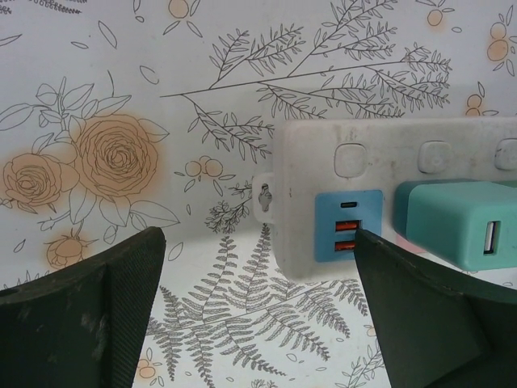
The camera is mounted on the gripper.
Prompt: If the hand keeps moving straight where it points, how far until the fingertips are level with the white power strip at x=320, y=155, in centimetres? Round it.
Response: About 2 cm.

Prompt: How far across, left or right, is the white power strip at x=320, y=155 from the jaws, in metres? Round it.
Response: Right by 0.03 m.

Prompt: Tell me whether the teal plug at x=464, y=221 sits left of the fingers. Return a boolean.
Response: False

